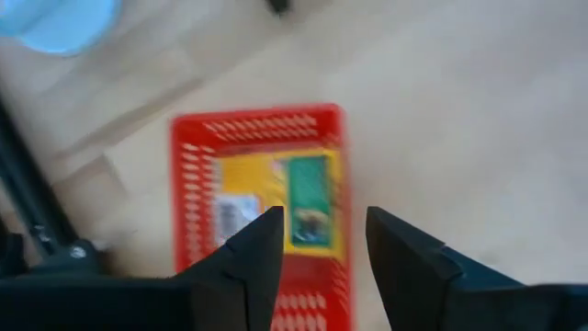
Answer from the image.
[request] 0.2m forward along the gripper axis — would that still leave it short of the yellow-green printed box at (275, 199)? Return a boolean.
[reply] False
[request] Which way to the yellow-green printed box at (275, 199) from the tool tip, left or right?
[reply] Left.
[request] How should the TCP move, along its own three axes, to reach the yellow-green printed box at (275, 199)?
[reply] Left 0.026m, then down 0.037m, then forward 0.095m.
